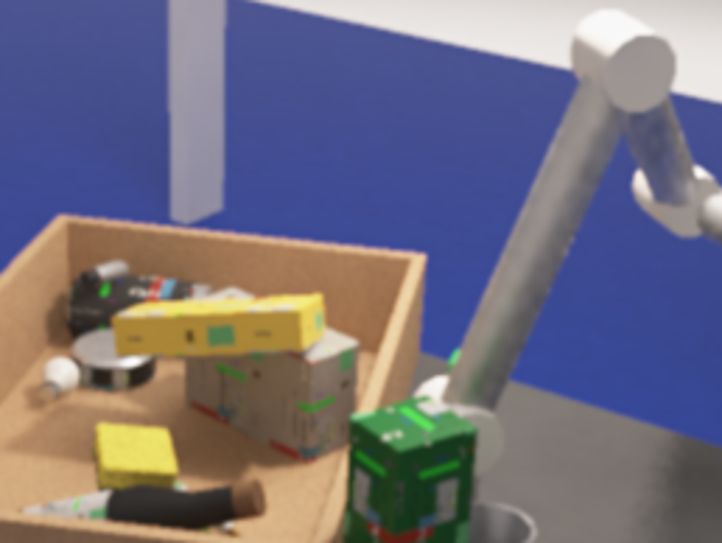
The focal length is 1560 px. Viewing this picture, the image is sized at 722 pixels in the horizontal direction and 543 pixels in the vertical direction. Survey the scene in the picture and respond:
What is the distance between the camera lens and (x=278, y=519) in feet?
4.552

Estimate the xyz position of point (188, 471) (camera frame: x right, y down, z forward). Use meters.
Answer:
(-0.160, 0.186, 1.458)

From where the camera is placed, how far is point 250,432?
1.523m

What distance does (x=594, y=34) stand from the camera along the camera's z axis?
1.192 m

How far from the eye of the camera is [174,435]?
1522mm

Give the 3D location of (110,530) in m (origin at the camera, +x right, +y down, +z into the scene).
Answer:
(-0.182, 0.189, 1.145)

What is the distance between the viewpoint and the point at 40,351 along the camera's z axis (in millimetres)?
1665

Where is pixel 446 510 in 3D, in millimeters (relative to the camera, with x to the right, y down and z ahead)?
(62, 175, 1135)

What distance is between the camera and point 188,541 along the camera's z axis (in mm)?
1135

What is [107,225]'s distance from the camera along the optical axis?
67.07 inches

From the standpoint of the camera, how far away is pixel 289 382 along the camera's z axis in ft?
4.803

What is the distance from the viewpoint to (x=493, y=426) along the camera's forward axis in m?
1.259
